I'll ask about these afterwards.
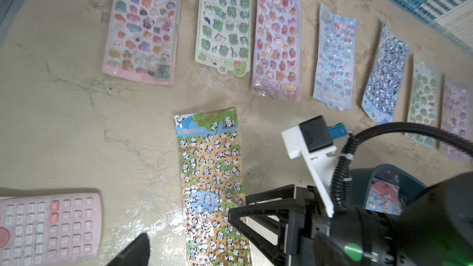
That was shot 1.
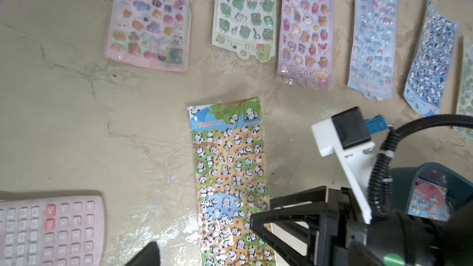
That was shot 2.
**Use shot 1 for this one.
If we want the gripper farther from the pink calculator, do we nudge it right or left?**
Right.

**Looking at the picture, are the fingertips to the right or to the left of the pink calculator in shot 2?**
Right.

